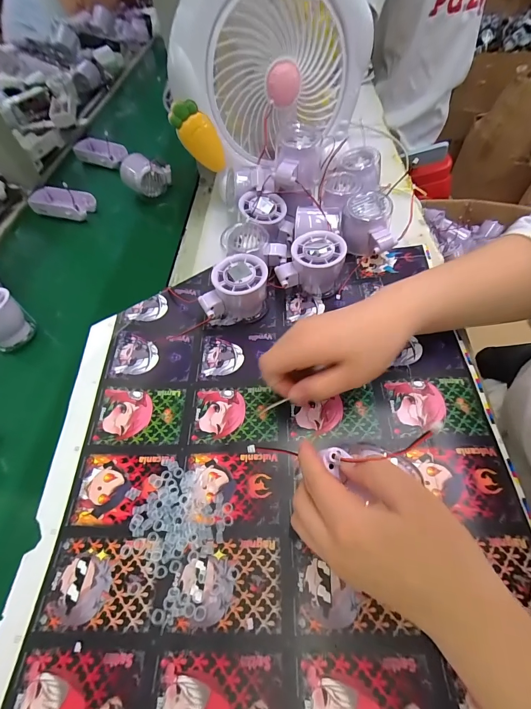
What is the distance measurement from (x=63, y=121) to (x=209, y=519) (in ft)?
2.86

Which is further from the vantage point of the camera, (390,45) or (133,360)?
(390,45)

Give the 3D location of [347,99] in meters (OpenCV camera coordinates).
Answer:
(0.116, -0.359, 0.470)

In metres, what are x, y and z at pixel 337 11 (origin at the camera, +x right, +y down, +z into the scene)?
(0.090, -0.427, 0.416)

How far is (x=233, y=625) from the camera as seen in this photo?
23.0cm

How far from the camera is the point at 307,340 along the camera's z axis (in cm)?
25.6

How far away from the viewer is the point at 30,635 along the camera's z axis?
236mm

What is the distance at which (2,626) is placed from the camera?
238 mm

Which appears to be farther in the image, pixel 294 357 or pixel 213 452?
pixel 213 452

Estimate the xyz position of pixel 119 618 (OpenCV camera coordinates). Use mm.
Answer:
(-104, 187, 237)

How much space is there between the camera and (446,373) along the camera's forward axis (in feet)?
1.05

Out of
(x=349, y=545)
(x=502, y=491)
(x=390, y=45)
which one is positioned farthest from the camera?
(x=390, y=45)

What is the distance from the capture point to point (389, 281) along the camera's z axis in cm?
40.0

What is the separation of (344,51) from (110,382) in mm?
510

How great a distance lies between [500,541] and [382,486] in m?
0.12

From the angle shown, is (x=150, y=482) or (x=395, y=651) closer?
(x=395, y=651)

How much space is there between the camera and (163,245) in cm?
64.5

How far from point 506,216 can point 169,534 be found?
1181mm

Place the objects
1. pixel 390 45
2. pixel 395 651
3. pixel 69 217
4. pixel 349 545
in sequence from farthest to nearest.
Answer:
1. pixel 390 45
2. pixel 69 217
3. pixel 395 651
4. pixel 349 545

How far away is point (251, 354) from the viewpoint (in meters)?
0.36

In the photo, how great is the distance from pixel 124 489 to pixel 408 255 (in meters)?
0.41

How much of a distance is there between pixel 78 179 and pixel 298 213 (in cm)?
53.0

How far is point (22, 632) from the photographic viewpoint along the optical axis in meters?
0.23
